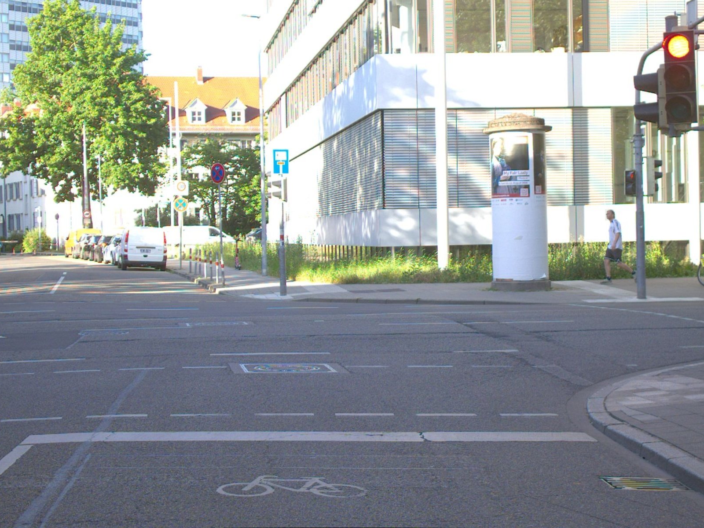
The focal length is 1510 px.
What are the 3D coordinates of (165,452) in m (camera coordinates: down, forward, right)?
(1.33, 10.71, -1.33)

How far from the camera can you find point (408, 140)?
47.1 metres

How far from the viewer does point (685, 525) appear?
27.1 feet

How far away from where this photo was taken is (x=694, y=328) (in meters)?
22.5

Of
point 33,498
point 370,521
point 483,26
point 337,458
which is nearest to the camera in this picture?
point 370,521

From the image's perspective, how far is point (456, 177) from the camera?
43.2 meters

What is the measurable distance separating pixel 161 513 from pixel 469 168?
3957cm

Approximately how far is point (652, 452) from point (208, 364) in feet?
24.4

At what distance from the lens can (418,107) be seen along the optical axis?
47.0 metres

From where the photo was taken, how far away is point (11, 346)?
67.7 ft

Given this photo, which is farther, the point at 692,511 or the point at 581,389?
the point at 581,389

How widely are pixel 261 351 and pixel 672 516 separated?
35.9 feet

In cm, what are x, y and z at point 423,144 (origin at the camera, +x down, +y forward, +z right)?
(-371, 4714, 224)

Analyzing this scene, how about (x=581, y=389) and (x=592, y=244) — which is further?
(x=592, y=244)

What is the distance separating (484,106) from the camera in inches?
1863

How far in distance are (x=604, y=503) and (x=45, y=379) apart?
28.0 ft

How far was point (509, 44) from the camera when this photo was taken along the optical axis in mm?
47604

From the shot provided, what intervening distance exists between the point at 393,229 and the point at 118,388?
32.4 m

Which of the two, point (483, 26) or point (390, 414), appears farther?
point (483, 26)

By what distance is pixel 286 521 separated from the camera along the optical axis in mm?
8173

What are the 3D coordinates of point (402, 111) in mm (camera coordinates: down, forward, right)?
(-4741, 47070, 1592)

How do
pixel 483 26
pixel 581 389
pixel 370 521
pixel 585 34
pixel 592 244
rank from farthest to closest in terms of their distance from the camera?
pixel 483 26, pixel 585 34, pixel 592 244, pixel 581 389, pixel 370 521

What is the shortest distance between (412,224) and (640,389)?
1272 inches
